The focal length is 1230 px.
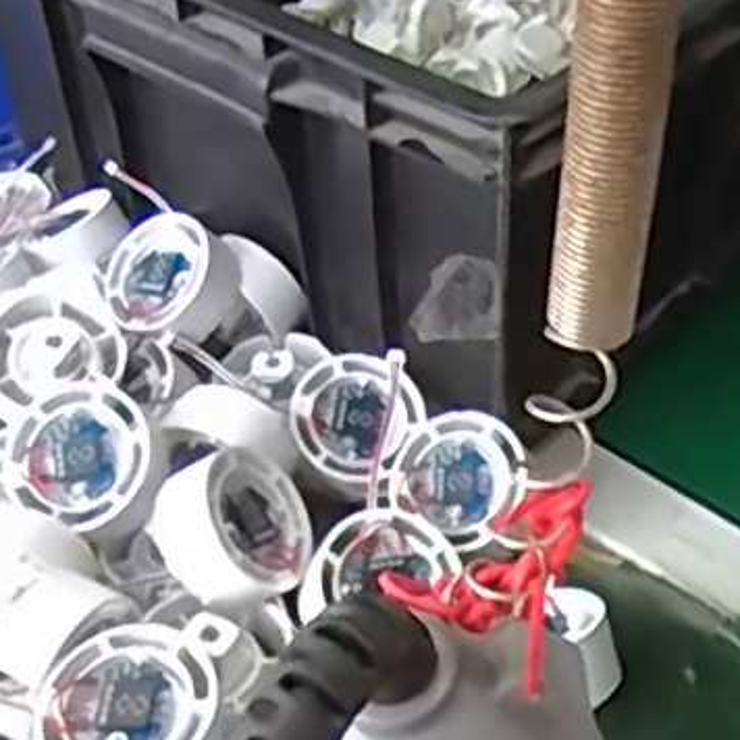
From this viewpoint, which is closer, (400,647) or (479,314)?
(400,647)

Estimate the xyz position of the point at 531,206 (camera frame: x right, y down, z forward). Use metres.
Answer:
(0.056, -0.057, 0.424)

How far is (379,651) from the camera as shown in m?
0.128

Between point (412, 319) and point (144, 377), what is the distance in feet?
0.361

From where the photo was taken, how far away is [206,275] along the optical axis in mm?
514

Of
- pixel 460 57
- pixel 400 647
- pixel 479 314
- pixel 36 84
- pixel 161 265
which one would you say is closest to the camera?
pixel 400 647

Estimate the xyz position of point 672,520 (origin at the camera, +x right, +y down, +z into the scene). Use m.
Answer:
(0.118, 0.059, 0.480)

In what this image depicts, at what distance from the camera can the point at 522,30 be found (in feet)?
2.215

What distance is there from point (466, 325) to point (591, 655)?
0.449ft

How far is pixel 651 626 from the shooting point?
44.4 centimetres

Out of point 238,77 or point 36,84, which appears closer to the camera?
point 238,77

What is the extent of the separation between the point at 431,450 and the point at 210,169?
198 millimetres

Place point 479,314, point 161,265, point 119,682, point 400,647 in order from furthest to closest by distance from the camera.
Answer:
point 161,265 > point 479,314 > point 119,682 > point 400,647

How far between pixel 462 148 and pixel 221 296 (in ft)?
0.493

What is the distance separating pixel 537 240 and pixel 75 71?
10.48 inches

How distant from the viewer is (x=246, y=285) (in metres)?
0.534

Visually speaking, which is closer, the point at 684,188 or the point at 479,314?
the point at 479,314

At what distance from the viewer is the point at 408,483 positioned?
0.470 m

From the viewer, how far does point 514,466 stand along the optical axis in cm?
46.5

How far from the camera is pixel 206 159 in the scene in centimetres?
58.5

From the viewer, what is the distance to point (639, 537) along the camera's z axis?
476 mm

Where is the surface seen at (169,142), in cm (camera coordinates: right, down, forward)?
(-9.4, -10.7, 57.9)

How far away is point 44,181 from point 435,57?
0.225 meters
